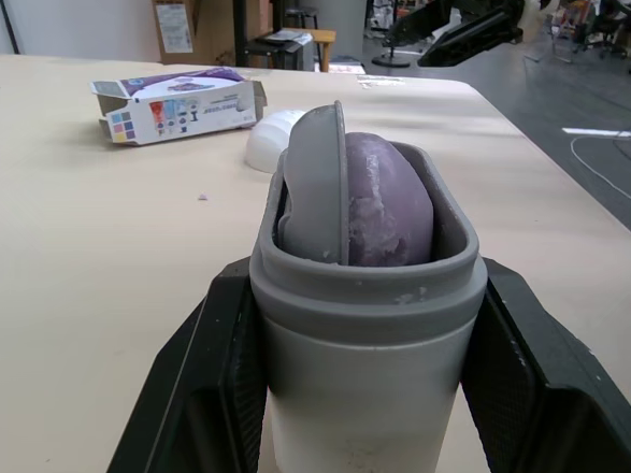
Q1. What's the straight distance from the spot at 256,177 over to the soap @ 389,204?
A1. around 21.3 cm

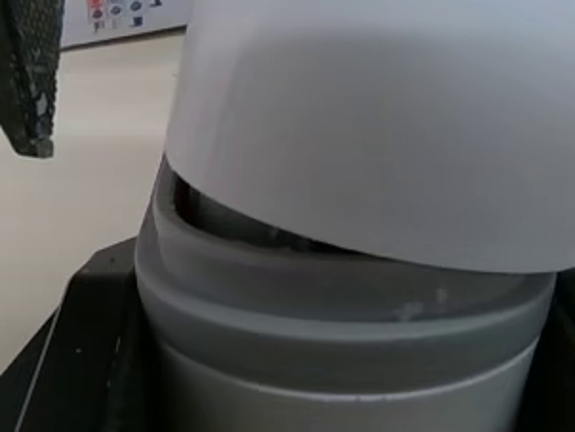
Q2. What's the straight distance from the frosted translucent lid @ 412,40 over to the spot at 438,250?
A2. around 1.7 cm

